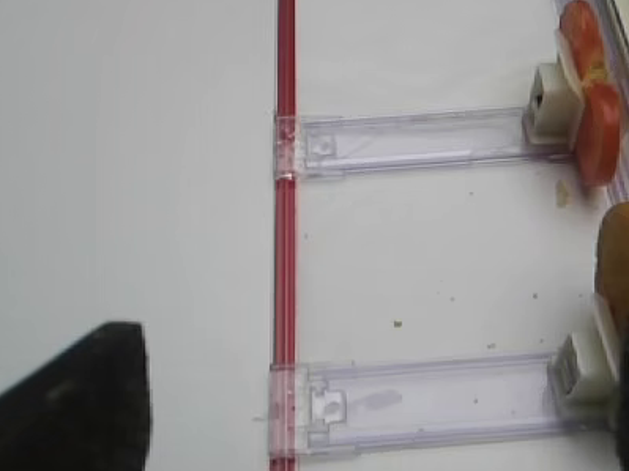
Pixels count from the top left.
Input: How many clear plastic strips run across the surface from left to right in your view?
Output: There are two clear plastic strips.
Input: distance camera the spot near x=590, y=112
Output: The scene depth at the spot near x=590, y=112 is 12.6 inches.
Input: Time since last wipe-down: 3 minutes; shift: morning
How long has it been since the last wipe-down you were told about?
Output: 3 minutes
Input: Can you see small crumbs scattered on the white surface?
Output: Yes, there are a few small crumbs on it.
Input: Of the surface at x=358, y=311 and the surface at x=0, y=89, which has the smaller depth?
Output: The nearer to the camera, of the surface at x=358, y=311 and the surface at x=0, y=89, is the surface at x=358, y=311.
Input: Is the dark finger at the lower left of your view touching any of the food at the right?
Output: No, that finger is well away from the food.
